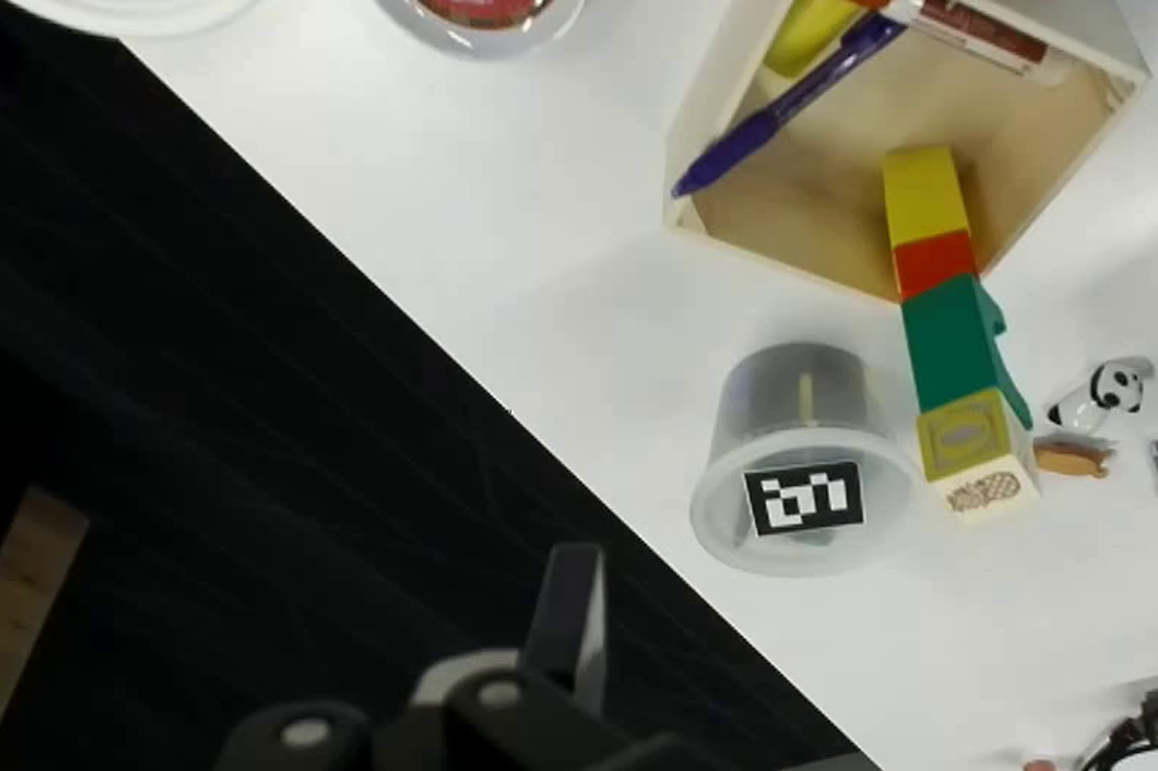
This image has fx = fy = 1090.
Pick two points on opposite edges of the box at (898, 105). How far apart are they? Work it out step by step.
True span ~ 14.3 cm
Endpoints: (711, 43), (1077, 165)
Span in pixels = sqrt((1077 - 711)**2 + (165 - 43)**2) = 386 px
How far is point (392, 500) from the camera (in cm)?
191.9
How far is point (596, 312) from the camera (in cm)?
54.2
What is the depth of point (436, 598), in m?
2.16
